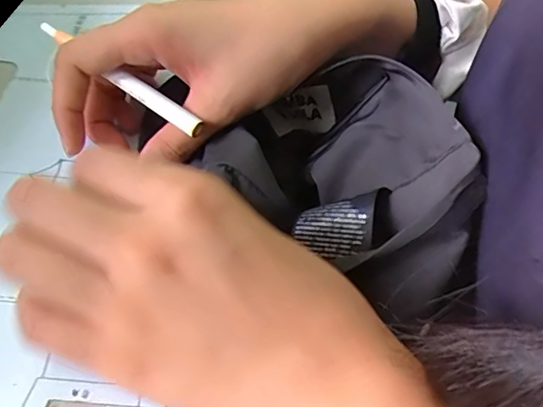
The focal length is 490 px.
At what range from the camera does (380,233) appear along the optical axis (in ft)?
0.689

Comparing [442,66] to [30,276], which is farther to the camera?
[442,66]

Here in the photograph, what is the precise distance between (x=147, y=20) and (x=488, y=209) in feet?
0.536

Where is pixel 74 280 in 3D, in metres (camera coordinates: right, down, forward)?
(-0.060, 0.024, 0.152)

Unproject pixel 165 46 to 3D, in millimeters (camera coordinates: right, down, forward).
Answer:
(-47, -70, 221)

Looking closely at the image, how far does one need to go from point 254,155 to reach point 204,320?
0.321ft

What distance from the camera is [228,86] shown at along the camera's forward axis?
0.743ft

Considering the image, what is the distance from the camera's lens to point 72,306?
6.00 inches

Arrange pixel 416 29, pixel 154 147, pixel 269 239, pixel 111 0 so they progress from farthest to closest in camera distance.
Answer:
pixel 111 0 > pixel 416 29 > pixel 154 147 > pixel 269 239

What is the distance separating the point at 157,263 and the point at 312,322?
51mm

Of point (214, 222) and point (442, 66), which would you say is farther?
point (442, 66)

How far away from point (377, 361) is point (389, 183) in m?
0.091

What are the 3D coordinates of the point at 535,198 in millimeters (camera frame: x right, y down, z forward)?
(83, -2, 156)

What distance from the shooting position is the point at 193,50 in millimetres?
222

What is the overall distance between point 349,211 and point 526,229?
70 mm

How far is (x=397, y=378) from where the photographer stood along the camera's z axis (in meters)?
0.151

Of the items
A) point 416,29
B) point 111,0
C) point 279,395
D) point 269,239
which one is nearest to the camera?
point 279,395

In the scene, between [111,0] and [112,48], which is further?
[111,0]

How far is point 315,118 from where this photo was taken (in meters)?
0.303

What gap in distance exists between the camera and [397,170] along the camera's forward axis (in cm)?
22.2

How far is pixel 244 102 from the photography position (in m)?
0.232

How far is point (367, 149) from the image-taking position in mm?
235

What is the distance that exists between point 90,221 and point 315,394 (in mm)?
87
